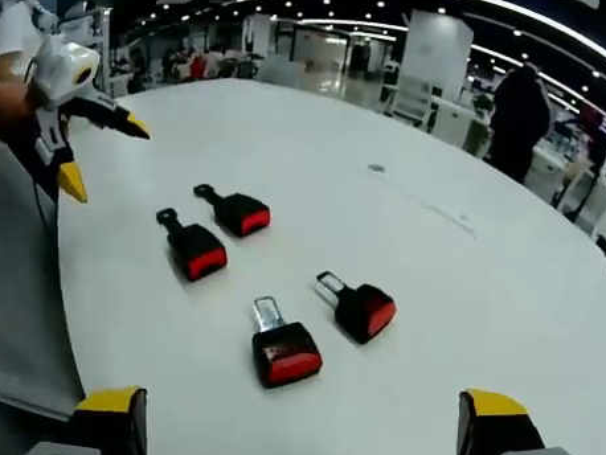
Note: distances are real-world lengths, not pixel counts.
- How far do you reckon the spot at pixel x=479, y=193 is from the spot at pixel x=106, y=300?
- 29.4 inches.
- Quick one: depth of the spot at pixel x=353, y=21?
- 176.9 inches.
- Compute the depth of the spot at pixel x=393, y=413 in camera coordinates.
- 7.5 inches.
- In the actual world, the spot at pixel x=353, y=21 is how far from the spot at pixel x=393, y=413?
- 243.7 inches.
- is the spot at pixel x=479, y=193 nearer to camera compared to the spot at pixel x=106, y=300
(Y/N)
- N.
- Any idea how far the spot at pixel x=122, y=315 is from the spot at pixel x=398, y=107?
- 131.5 inches.
- Please determine whether the spot at pixel x=398, y=107 is closer to the camera than the spot at pixel x=122, y=315. (Y/N)
- N.
- What distance is the spot at pixel x=394, y=384 from the camera at?
- 8.4 inches.
